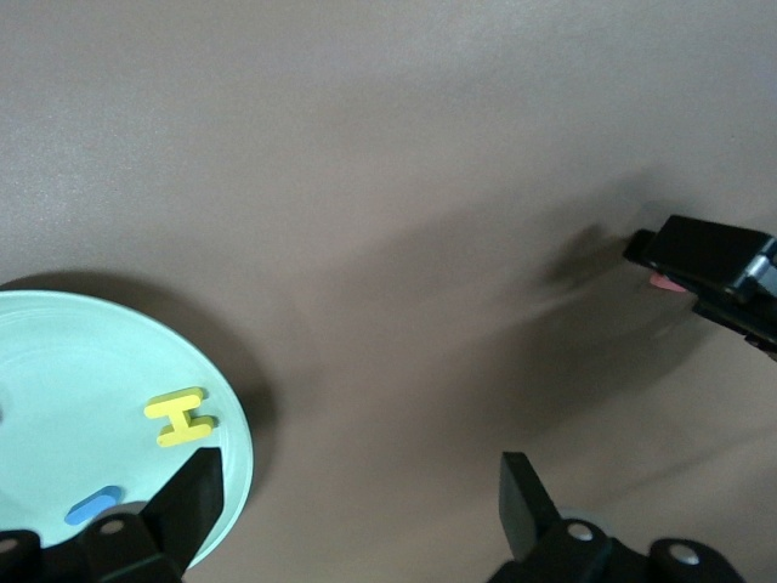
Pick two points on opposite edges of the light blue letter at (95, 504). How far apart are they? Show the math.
Real size ≈ 3.5 cm
Opposite edges: (67, 522), (120, 489)
Apparent size = √((120 - 67)² + (522 - 489)²) = 62 px
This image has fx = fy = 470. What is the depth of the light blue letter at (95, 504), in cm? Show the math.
Distance = focal length × real size / apparent size = 470 × 3.5 / 62 = 26.5 cm
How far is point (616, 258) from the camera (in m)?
0.30
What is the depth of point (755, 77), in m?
0.28
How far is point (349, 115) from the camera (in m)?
0.25
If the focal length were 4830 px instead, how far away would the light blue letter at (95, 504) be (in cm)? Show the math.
Distance = focal length × real size / apparent size = 4830 × 3.5 / 62 = 272.7 cm
